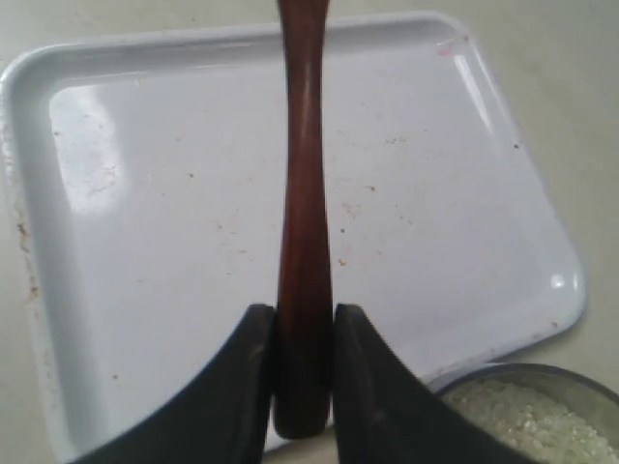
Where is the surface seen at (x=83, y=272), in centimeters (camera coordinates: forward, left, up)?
(20.3, 9.5, -2.5)

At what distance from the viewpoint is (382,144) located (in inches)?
10.37

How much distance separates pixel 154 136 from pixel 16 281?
0.086 m

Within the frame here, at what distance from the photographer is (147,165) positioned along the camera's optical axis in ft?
0.740

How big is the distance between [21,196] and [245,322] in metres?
0.151

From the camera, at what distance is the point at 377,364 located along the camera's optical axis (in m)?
0.088

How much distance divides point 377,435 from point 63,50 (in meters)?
0.234

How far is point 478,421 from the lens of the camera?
0.182m

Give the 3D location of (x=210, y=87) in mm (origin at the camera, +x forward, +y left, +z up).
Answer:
(249, 51, 65)

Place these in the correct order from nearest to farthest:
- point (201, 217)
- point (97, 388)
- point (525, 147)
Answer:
1. point (97, 388)
2. point (201, 217)
3. point (525, 147)

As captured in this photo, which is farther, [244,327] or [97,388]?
[97,388]

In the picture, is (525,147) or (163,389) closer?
(163,389)

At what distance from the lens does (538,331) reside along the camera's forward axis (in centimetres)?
24.4

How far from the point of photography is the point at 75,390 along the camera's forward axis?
186mm

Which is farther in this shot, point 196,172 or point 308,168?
point 196,172

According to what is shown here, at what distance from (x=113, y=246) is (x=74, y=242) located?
15mm

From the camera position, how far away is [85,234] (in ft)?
0.683

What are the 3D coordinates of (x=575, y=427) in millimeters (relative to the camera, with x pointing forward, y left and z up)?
(189, -105, -85)

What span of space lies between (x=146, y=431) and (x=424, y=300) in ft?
0.623

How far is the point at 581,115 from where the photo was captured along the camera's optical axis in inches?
12.47

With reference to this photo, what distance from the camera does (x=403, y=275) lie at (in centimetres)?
24.0

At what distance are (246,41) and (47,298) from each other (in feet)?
0.527

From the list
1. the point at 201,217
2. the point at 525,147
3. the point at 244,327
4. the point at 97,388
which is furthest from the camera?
the point at 525,147
